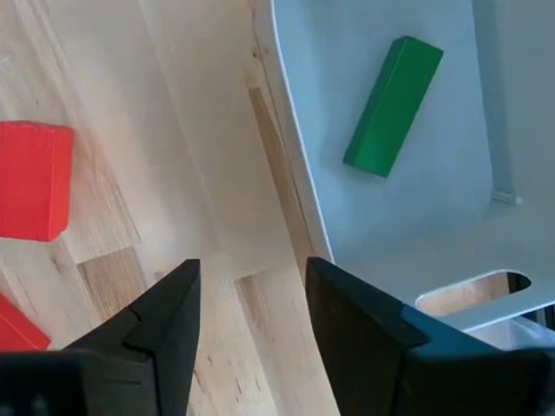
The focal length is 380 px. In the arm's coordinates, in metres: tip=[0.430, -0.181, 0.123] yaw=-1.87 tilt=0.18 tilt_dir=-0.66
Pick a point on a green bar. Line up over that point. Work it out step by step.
Green bar: pixel (392, 106)
Going straight down, the gripper lands at: (227, 198)
Error right in the picture ~ 0.093 m
Error up in the picture ~ 0.056 m
Picture right, in the arm's axes = (cos(yaw), sin(yaw)) = (cos(-1.87), sin(-1.87)) = (-0.295, -0.956)
Picture up, in the arm's axes = (-sin(yaw), cos(yaw)) = (0.956, -0.295)
Move = error right * picture right + error up * picture up = 0.093 * (-0.295, -0.956) + 0.056 * (0.956, -0.295) = (0.026, -0.105) m
New position = tip + move = (0.430, -0.181) + (0.026, -0.105) = (0.456, -0.286) m
Length of the move = sqrt(0.026**2 + (-0.105)**2) = 0.108 m
Lined up already (within 0.02 m)? 0.108 >= 0.02, so no
